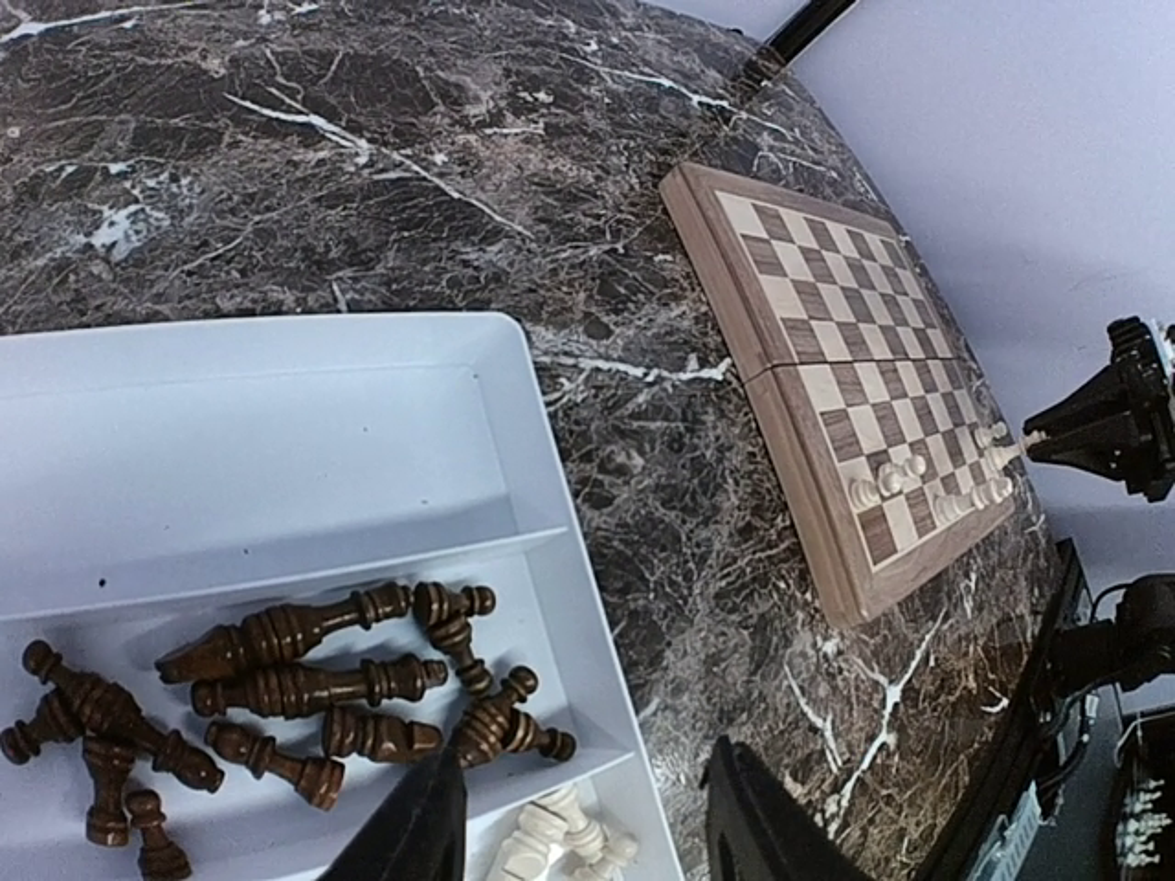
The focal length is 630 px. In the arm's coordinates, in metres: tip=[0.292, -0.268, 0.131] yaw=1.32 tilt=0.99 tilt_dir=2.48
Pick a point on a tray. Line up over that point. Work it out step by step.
Tray: pixel (202, 472)
Where the gripper would land: (396, 748)
Gap right in the picture ≈ -0.074 m
Gap up in the picture ≈ 0.080 m
Picture right, in the arm's axes = (cos(yaw), sin(yaw)) = (cos(1.32), sin(1.32)) = (0.248, 0.969)
Picture up, in the arm's axes = (-sin(yaw), cos(yaw)) = (-0.969, 0.248)
Move = gap right × picture right + gap up × picture up = -0.074 × (0.248, 0.969) + 0.080 × (-0.969, 0.248) = (-0.096, -0.052) m
New position = tip + move = (0.292, -0.268) + (-0.096, -0.052) = (0.196, -0.320) m
Length of the move = √((-0.096)² + (-0.052)²) = 0.109 m
Already lined up (within 0.02 m)? 0.109 ≥ 0.02, so no
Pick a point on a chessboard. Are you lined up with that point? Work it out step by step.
Chessboard: pixel (850, 366)
Where the gripper would land: (396, 748)
Gap right in the picture ≈ 0.251 m
Gap up in the picture ≈ 0.209 m
Picture right, in the arm's axes = (cos(yaw), sin(yaw)) = (cos(1.32), sin(1.32)) = (0.248, 0.969)
Picture up, in the arm's axes = (-sin(yaw), cos(yaw)) = (-0.969, 0.248)
Move = gap right × picture right + gap up × picture up = 0.251 × (0.248, 0.969) + 0.209 × (-0.969, 0.248) = (-0.140, 0.295) m
New position = tip + move = (0.292, -0.268) + (-0.140, 0.295) = (0.152, 0.027) m
Length of the move = √((-0.140)² + 0.295²) = 0.327 m
Lined up (within 0.02 m)? 0.327 ≥ 0.02, so no
